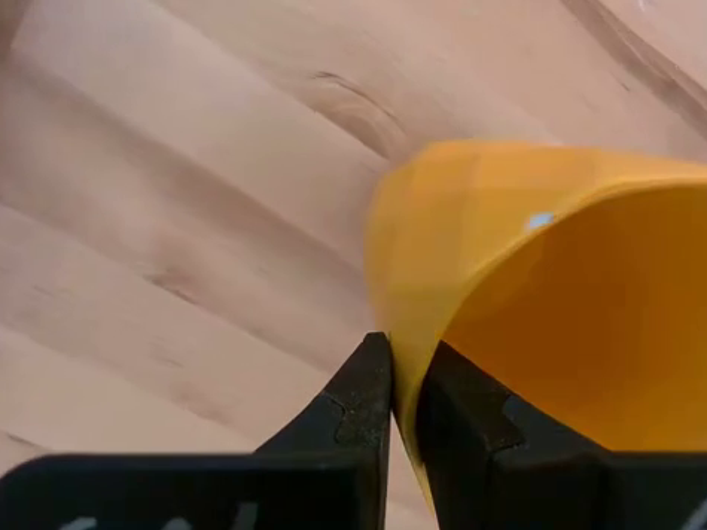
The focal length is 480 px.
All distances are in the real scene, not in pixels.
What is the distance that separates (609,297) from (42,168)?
199 millimetres

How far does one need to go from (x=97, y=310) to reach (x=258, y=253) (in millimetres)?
68

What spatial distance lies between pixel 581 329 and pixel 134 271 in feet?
0.538

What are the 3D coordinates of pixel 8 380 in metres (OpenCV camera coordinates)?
(-0.141, 0.047, 0.198)

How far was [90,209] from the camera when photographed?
0.182m

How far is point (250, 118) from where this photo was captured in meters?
0.178

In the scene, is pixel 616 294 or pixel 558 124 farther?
pixel 558 124

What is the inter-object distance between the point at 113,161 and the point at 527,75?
0.515 ft

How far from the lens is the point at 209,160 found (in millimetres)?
181

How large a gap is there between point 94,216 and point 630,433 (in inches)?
7.51

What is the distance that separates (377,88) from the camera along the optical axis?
0.584 ft

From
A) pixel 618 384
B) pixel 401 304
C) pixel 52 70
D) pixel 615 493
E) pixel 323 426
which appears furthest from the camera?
pixel 52 70

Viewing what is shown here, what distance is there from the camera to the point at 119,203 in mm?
182

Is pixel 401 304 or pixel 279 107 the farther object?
pixel 279 107

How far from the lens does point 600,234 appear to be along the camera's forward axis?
141mm

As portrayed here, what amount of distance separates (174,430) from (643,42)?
24.7 cm

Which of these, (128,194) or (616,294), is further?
(128,194)

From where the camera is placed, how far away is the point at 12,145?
17.4cm

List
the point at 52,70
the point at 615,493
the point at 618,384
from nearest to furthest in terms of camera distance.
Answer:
1. the point at 615,493
2. the point at 618,384
3. the point at 52,70

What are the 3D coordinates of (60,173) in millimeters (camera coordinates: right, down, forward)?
(-107, -33, 178)

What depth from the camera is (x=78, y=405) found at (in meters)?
0.204

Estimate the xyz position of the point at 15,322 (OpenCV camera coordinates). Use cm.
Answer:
(-13.3, 2.3, 19.2)

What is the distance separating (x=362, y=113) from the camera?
0.180 metres
